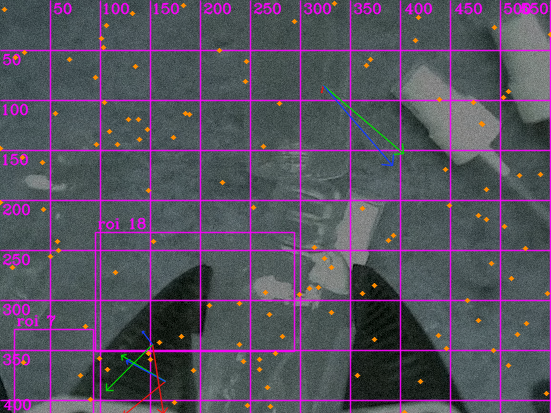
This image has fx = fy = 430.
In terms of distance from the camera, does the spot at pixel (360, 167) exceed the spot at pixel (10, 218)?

no

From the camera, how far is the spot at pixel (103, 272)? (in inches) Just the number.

8.9

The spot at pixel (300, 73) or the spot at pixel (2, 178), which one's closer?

spot at pixel (300, 73)

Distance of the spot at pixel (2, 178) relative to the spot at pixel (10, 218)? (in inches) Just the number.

0.8

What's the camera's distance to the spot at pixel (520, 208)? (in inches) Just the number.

7.4

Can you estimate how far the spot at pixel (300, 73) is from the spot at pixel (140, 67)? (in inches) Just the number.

2.8

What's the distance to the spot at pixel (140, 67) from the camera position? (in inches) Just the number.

7.5

